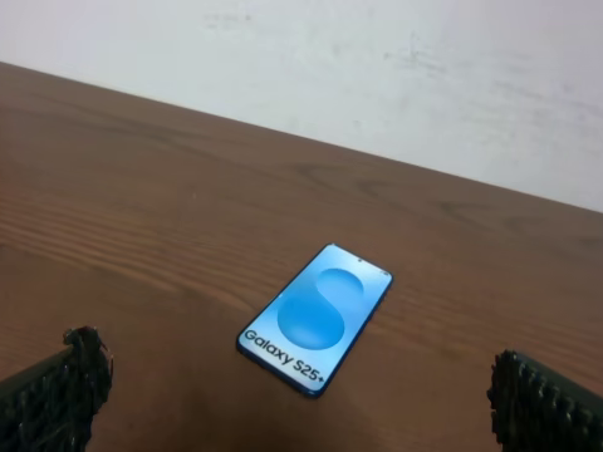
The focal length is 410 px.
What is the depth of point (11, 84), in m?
0.555
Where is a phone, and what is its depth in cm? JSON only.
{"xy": [299, 337], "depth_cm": 31.4}
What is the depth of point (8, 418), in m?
0.068
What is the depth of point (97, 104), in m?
0.561
